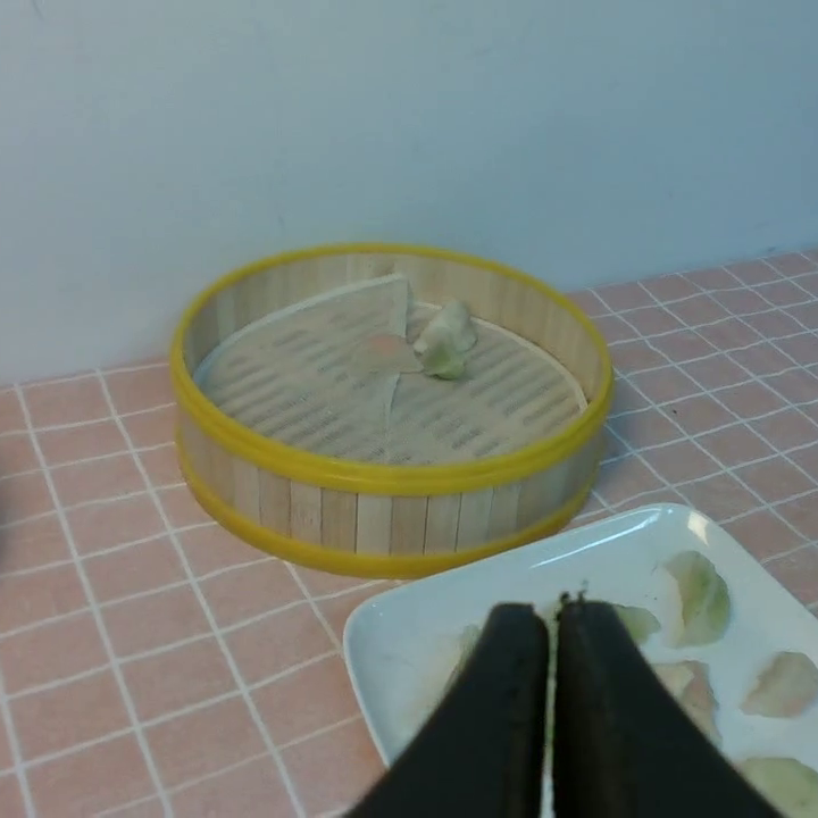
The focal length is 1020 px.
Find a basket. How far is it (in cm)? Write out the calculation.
Position in the image: (399, 503)
Edge pixels: (180, 411), (607, 411)
Span in the image = 607 - 180 = 427 px
True span ≈ 23.2 cm
Distance from the camera = focal length · true span / span in the image = 1020 · 23.2 / 427 = 55.4 cm
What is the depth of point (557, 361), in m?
0.688
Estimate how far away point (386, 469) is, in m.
0.508
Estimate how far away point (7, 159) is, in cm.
56.4
